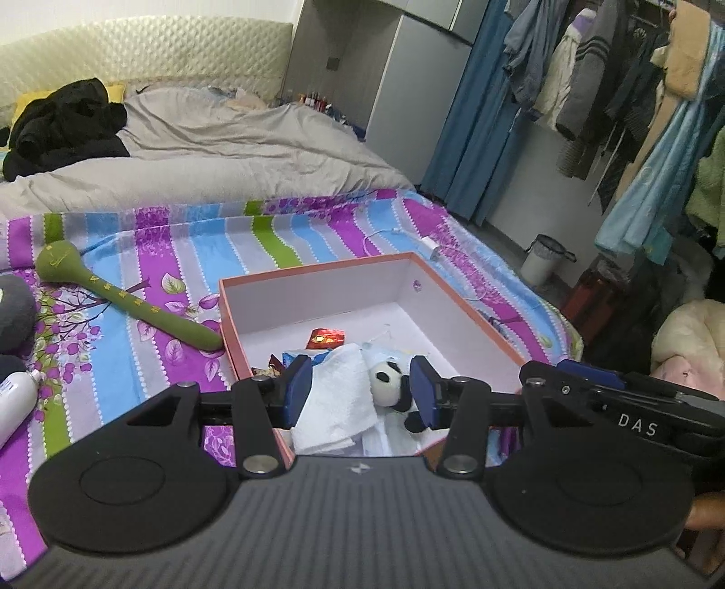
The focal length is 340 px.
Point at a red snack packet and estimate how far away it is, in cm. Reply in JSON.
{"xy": [323, 338], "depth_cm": 53.7}
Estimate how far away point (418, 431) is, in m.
0.41
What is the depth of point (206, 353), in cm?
46.8
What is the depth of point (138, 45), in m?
1.14
